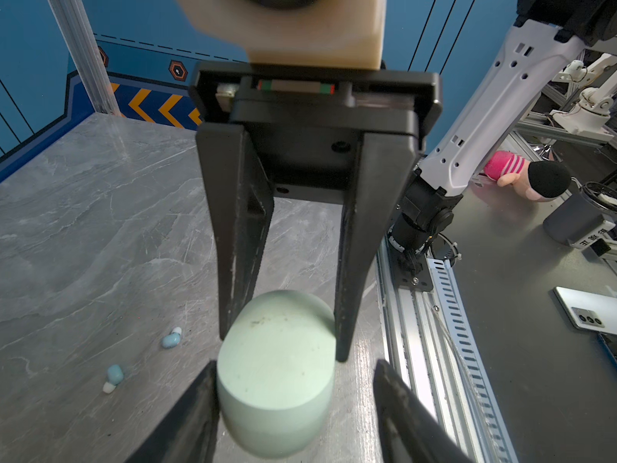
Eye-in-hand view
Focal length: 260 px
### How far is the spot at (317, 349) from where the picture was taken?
The depth is 90 mm.

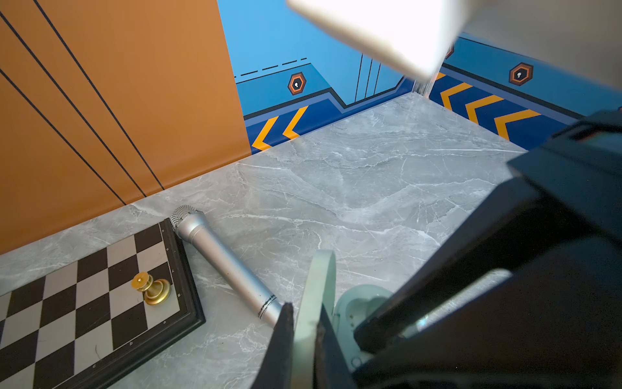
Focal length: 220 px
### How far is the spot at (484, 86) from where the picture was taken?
The depth is 585 mm.

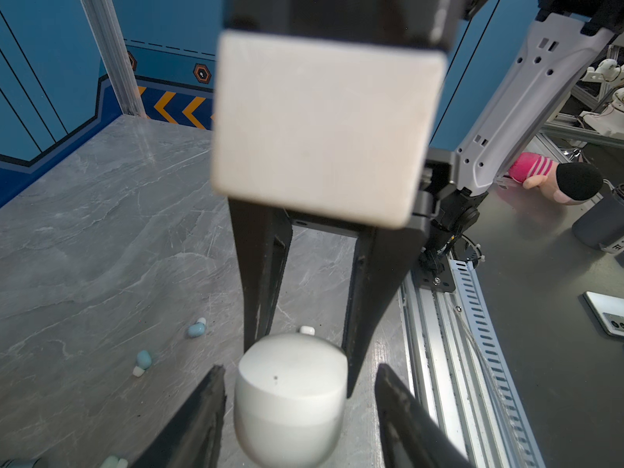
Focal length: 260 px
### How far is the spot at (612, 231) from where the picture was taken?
The depth is 551 mm.

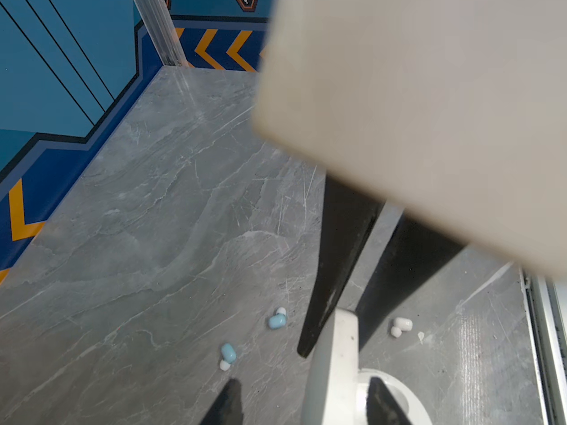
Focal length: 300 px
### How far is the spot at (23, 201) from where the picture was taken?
The depth is 510 mm.

